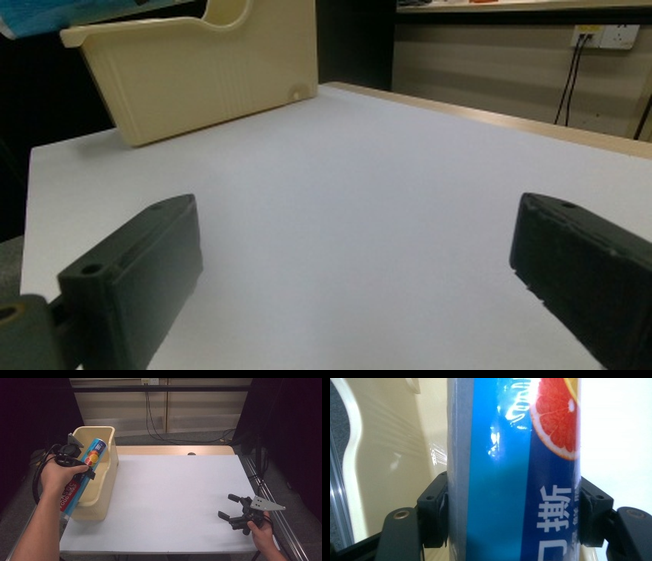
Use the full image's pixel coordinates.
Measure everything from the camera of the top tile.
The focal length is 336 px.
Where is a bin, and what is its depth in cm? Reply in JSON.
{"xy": [200, 65], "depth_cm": 46.6}
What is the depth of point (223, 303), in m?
0.216
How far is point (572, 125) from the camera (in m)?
1.332
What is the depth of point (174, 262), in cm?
7.9
